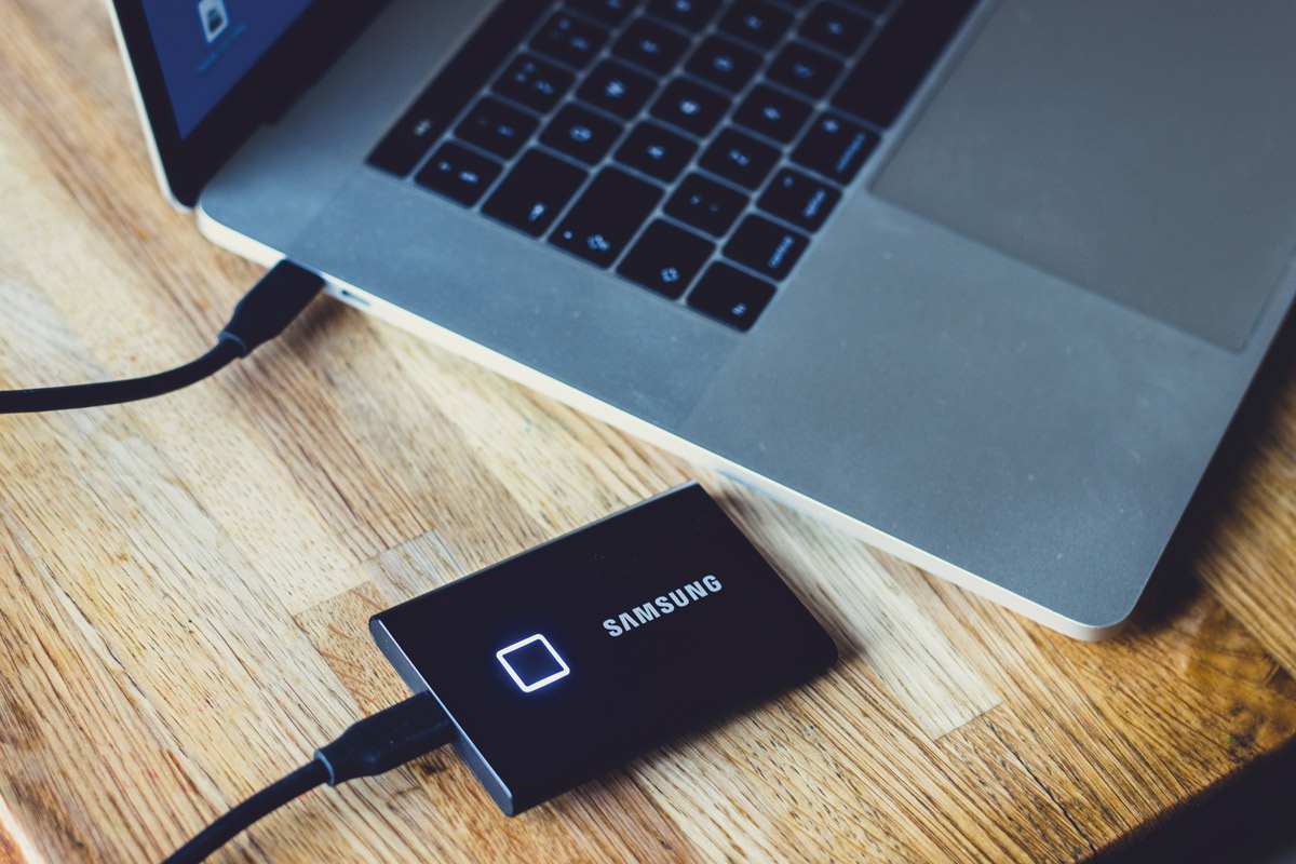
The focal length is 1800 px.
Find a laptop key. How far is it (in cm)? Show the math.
Location: (605, 216)
Endpoints: (569, 252), (644, 180)
Apparent size = √((644 − 569)² + (252 − 180)²) = 104 px
Real size ≈ 2.5 cm
Depth = focal length × real size / apparent size = 1800 × 2.5 / 104 = 43.3 cm
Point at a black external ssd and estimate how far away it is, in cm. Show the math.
Location: (603, 643)
Endpoints: (413, 689), (793, 596)
Apparent size = √((793 − 413)² + (689 − 596)²) = 391 px
Real size ≈ 8.2 cm
Depth = focal length × real size / apparent size = 1800 × 8.2 / 391 = 37.7 cm
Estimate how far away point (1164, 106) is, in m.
0.47
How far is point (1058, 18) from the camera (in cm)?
49.3
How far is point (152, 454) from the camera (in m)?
0.41
